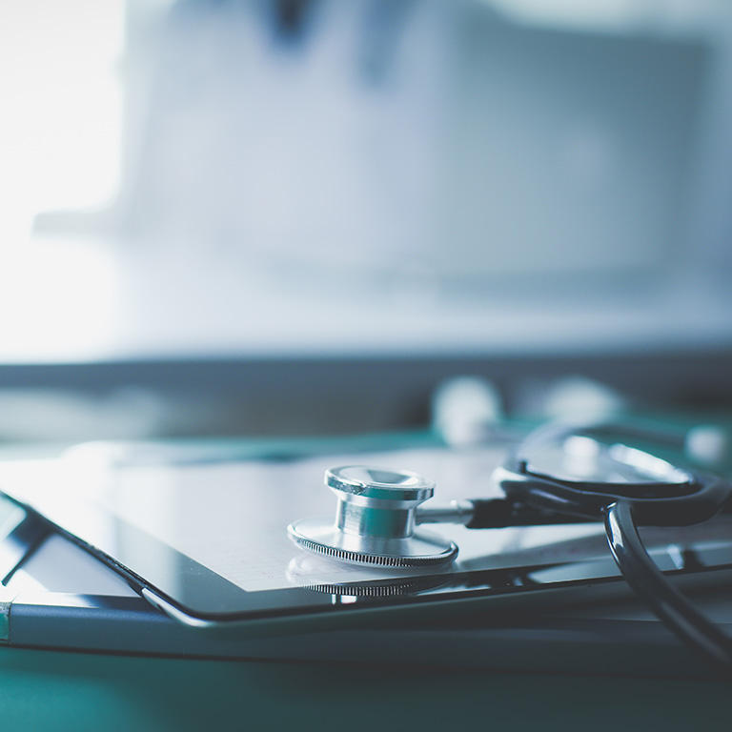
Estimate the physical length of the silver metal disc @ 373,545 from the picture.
4.4 cm

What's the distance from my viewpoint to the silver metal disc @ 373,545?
30.9 cm

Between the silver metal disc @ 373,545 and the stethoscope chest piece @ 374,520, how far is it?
0.7 cm

